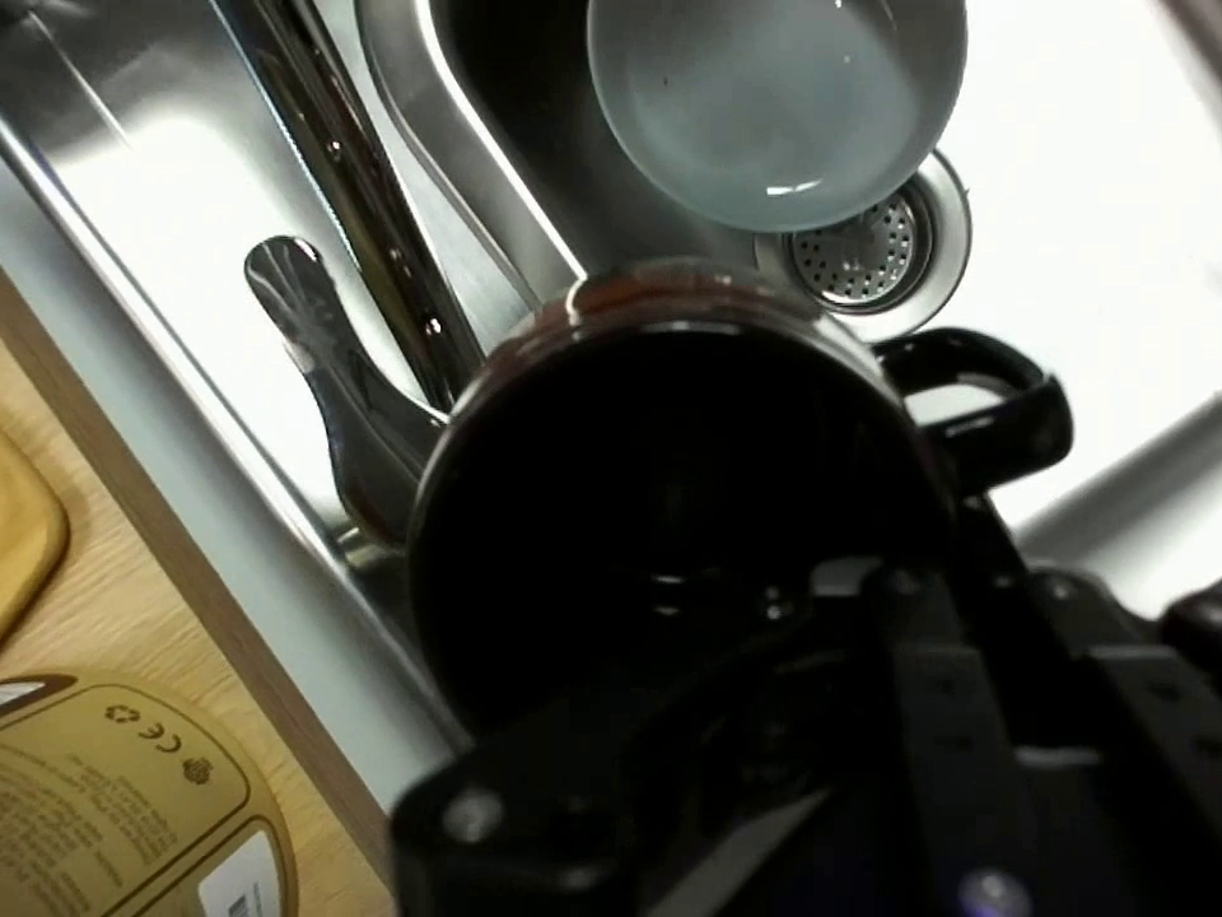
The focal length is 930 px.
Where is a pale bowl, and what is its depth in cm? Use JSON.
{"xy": [778, 103], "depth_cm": 48.7}
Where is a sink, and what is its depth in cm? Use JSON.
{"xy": [1141, 229], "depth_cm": 49.7}
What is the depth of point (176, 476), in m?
0.40
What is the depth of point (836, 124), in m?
0.49
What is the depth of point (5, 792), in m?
0.30
